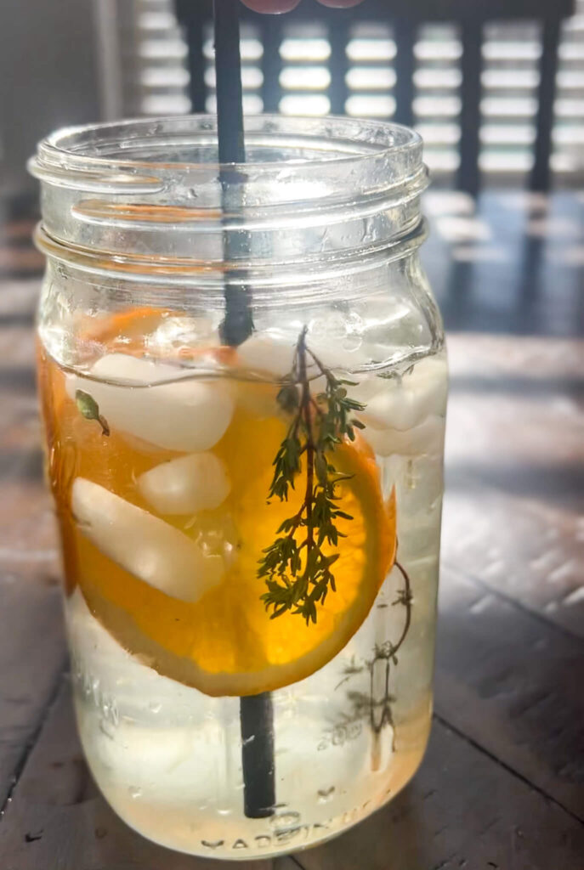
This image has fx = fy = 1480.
What's the minimum gripper opening that fits around the orange slice at column 233, row 533, in inches? Roughly is fine. Write numbers in words. Three inches.
Looking at the picture, what's the actual width of the drinking glass at column 245, row 471, in inches? Roughly is fine. Write numbers in words. Three inches.
What's the biggest dimension of the jar rim at column 228, row 202, in inches? Roughly is fine. Write numbers in words. Three inches.
Please estimate the real-world length of the drinking glass at column 245, row 471, taking its longest visible dimension. (Unit: inches) Roughly is fine. Write numbers in words. Six inches.
